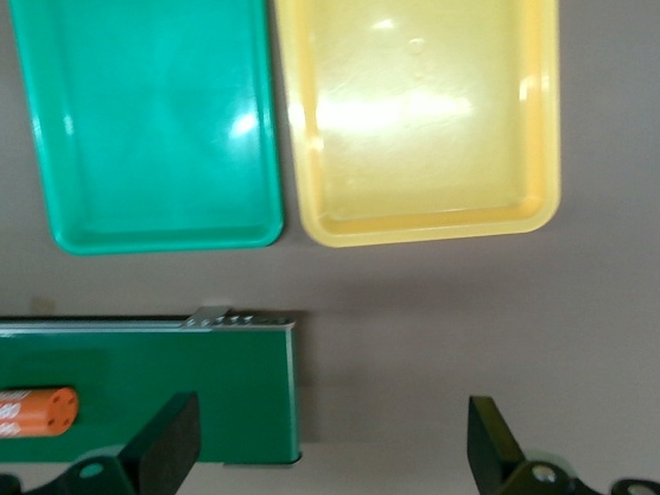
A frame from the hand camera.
left/right distance from the fingertips to the yellow tray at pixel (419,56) Answer: right: 6.6 centimeters
If the gripper moves 20 centimeters in the direction it points, is it still short of the yellow tray, or not? (yes/no) Answer: yes
In the camera on the hand, the yellow tray is how much up or down from the gripper center line? Answer: up: 21.0 centimeters
